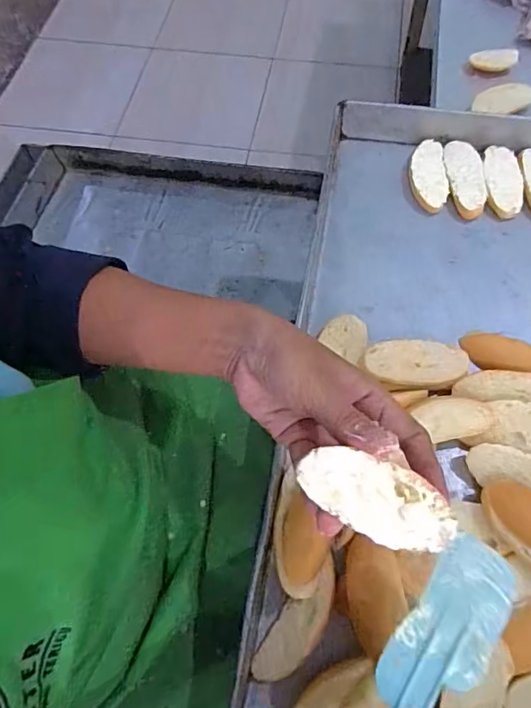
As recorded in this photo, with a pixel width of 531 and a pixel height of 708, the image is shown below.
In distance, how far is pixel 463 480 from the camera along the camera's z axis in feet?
1.40

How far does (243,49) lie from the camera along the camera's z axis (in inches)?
60.69

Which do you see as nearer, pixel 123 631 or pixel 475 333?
pixel 123 631

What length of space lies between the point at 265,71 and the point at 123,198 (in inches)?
33.72

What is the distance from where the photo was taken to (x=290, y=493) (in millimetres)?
408

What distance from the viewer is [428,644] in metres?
0.28

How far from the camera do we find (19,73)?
1.59 meters

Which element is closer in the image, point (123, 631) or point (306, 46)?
point (123, 631)

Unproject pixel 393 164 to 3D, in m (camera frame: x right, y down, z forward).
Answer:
(0.147, -0.220, 0.548)

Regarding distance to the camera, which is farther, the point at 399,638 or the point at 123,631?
the point at 123,631

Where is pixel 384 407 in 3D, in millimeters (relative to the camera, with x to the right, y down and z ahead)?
(68, 28, 286)

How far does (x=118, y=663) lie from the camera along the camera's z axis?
1.239 feet

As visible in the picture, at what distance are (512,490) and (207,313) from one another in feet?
0.88

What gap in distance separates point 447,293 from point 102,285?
33.0 centimetres

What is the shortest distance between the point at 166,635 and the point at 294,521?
0.12 meters

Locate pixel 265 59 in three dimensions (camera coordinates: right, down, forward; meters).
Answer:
(0.000, -0.952, 1.522)

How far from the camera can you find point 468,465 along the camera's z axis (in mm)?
420

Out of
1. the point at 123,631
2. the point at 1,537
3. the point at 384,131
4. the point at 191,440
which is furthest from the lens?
the point at 384,131

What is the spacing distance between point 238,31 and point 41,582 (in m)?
1.77

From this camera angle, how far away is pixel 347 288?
1.642 feet

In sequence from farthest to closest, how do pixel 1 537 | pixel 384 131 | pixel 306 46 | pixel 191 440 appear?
pixel 306 46 → pixel 384 131 → pixel 191 440 → pixel 1 537

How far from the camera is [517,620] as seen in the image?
370 mm

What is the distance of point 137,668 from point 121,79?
5.592 feet
